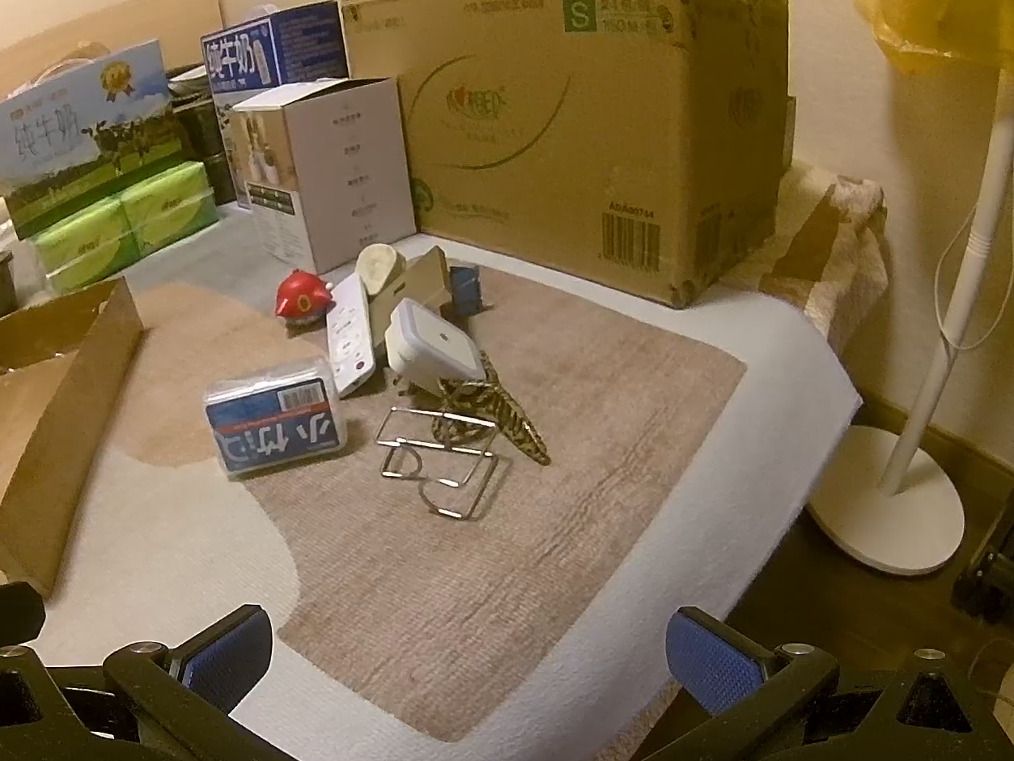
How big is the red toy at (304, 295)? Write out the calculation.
Actual size ≈ 4.6 cm
Edge pixels: (285, 321), (319, 277)
Apparent size = √((319 − 285)² + (321 − 277)²) = 56 px
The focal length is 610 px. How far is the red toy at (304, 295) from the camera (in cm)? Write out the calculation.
Distance from the camera = focal length × actual size ÷ apparent size = 610 × 4.6 ÷ 56 = 50.1 cm
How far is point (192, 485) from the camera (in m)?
0.367
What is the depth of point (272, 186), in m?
0.537
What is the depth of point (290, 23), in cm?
51.6
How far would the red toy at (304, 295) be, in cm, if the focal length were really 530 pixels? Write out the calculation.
Distance from the camera = focal length × actual size ÷ apparent size = 530 × 4.6 ÷ 56 = 43.5 cm
